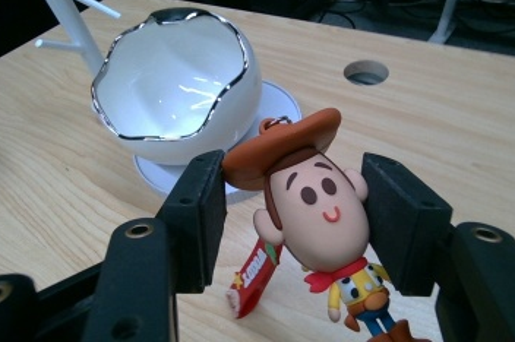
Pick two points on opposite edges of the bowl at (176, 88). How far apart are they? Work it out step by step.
Real size ≈ 12.5 cm
Edge pixels: (122, 144), (237, 29)
Size in pixels = √((237 − 122)² + (144 − 29)²) = 163 px
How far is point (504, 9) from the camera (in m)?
1.56
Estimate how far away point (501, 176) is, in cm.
25.3
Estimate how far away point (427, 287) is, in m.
0.08
